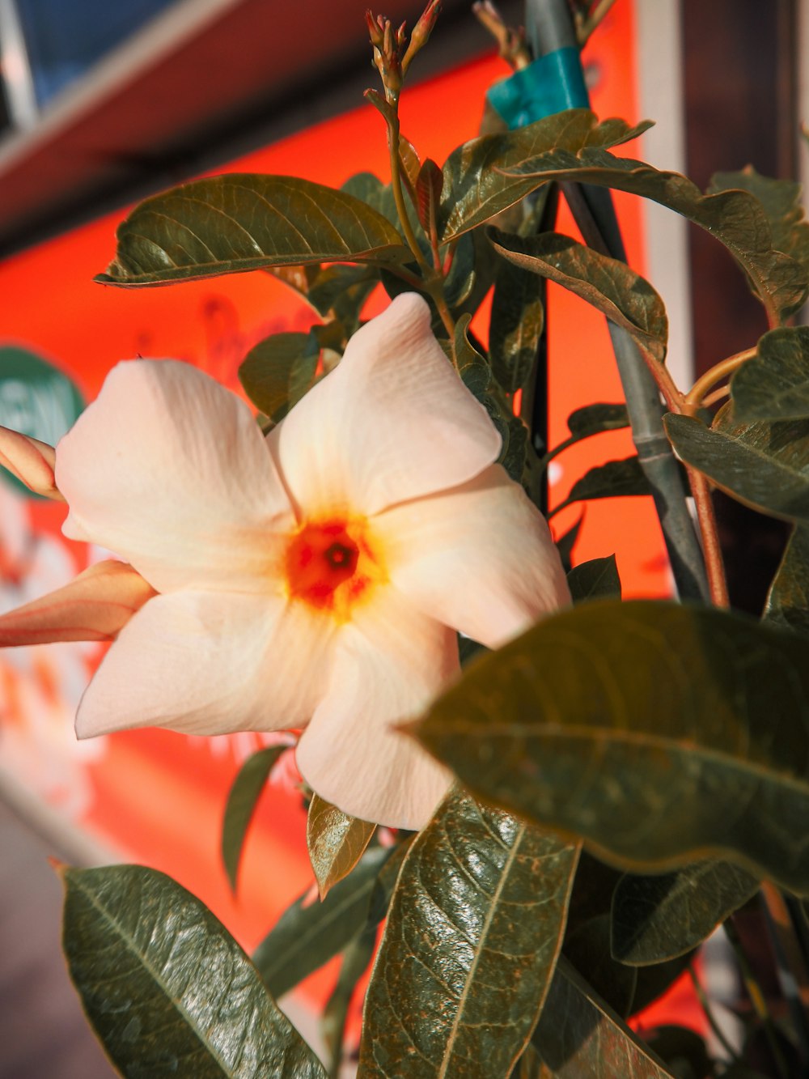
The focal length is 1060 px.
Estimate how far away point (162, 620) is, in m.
0.167
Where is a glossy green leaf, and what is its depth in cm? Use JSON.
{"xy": [247, 231], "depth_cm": 19.5}
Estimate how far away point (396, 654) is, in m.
0.165
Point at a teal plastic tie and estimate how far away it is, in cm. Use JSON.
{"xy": [542, 88], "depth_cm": 21.9}
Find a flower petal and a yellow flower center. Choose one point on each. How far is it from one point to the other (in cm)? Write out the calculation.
Flower petal: at (212, 667), depth ≈ 16.5 cm
Yellow flower center: at (333, 564), depth ≈ 18.0 cm
Gap across the image ≈ 2.4 cm
Depth gap = 18.0 - 16.5 = 1.5 cm
Distance = sqrt(gap across the image^2 + depth gap^2) = sqrt(2.4^2 + 1.5^2) = 2.8 cm
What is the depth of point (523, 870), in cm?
18.1
